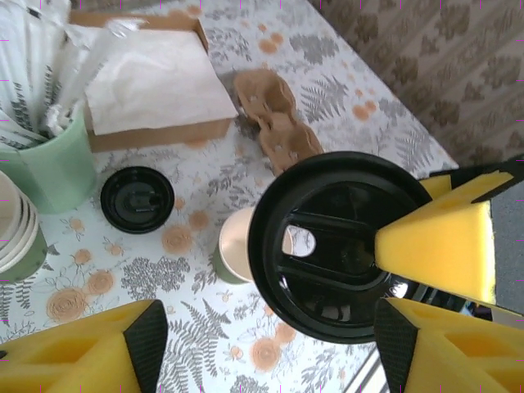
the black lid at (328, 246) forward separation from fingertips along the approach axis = 48 millimetres
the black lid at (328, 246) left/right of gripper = Right
